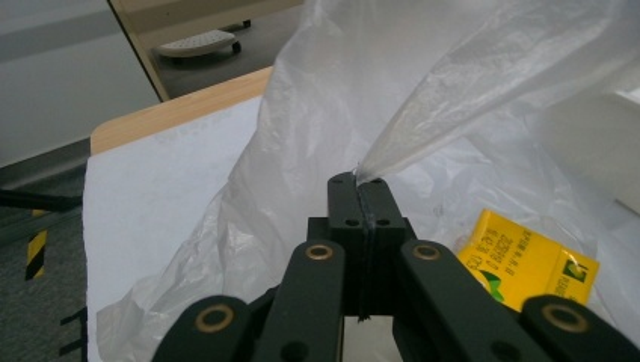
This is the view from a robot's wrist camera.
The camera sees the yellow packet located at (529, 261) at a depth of 112 mm.
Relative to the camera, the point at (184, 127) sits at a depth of 369 mm.
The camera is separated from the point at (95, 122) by 1275 mm.
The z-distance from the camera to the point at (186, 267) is 233 mm.
